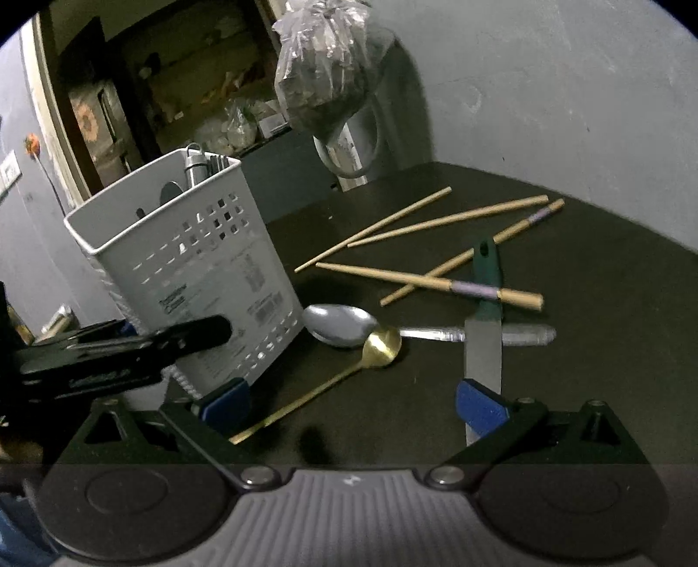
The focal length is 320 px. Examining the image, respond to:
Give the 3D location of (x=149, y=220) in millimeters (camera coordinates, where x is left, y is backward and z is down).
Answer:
(118, -156, -48)

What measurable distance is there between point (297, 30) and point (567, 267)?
0.544 meters

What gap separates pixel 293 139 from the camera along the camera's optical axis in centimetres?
106.5

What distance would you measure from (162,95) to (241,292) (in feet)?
6.688

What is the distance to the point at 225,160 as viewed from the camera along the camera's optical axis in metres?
0.199

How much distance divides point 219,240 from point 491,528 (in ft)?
0.675

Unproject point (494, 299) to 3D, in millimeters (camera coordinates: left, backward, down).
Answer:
(-94, -202, -3)

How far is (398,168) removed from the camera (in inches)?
30.21

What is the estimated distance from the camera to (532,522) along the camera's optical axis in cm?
3.5

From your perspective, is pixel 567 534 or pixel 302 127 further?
pixel 302 127

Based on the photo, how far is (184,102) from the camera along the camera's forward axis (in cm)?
147.1

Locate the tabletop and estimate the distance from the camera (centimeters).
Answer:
[588,314], 17.3 centimeters

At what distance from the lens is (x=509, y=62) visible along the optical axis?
278 mm

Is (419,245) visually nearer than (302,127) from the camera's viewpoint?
Yes

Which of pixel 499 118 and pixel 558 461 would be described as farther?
pixel 499 118

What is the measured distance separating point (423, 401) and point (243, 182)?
18.0cm

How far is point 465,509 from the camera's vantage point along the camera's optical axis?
0.042m

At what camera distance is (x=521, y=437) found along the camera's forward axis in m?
0.066

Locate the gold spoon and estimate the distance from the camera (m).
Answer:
[381,345], 0.200 m
